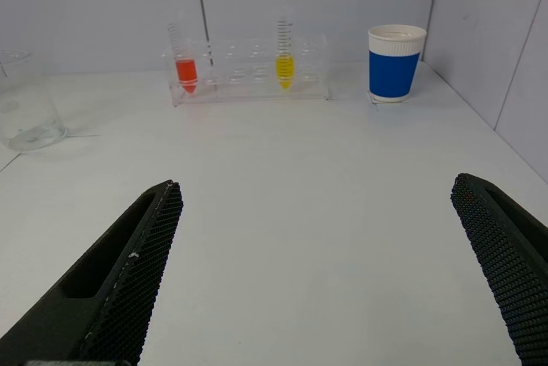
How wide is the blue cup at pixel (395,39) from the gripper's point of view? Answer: I'd say 62 mm.
